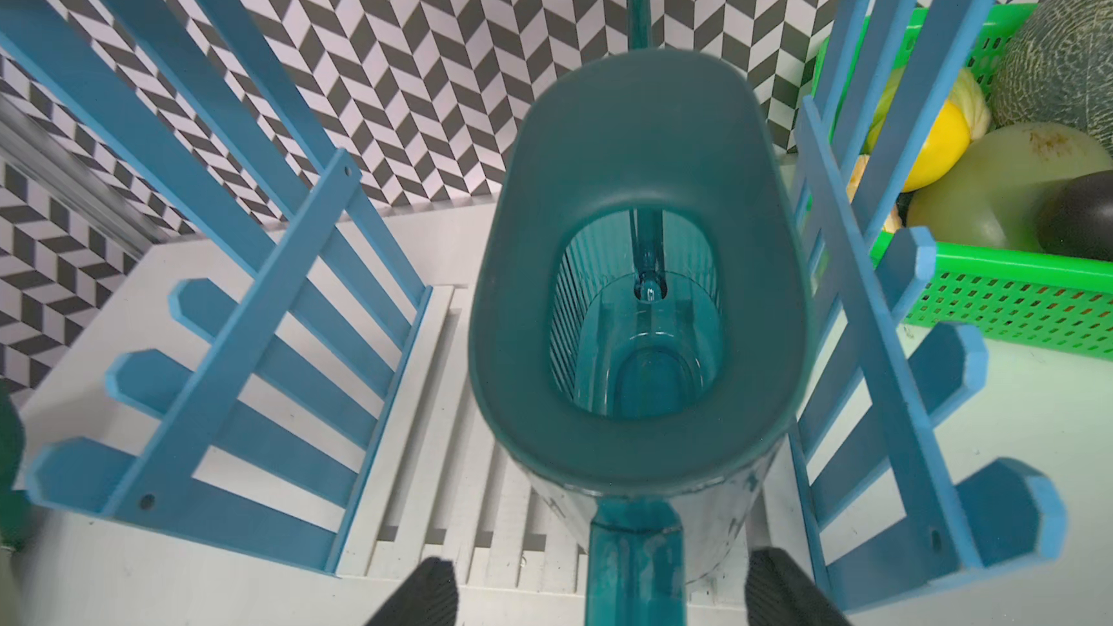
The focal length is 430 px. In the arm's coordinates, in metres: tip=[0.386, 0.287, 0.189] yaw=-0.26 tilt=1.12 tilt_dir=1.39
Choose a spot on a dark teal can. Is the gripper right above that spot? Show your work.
Dark teal can: at (507, 332)
Where the gripper would land: (593, 583)
Gap right in the image: about -0.017 m
Gap up in the image: about 0.052 m
Image right, in the arm's axes = (cos(yaw), sin(yaw)) = (cos(-0.26), sin(-0.26)) = (0.966, -0.257)
Image up, in the arm's axes = (-sin(yaw), cos(yaw)) = (0.257, 0.966)
Move = gap right * image right + gap up * image up = -0.017 * (0.966, -0.257) + 0.052 * (0.257, 0.966) = (-0.003, 0.055) m
New position = tip + move = (0.386, 0.287) + (-0.003, 0.055) = (0.383, 0.342) m
Distance to move = sqrt((-0.003)^2 + 0.055^2) = 0.055 m
Lined up (within 0.02 m)? 0.055 >= 0.02, so no
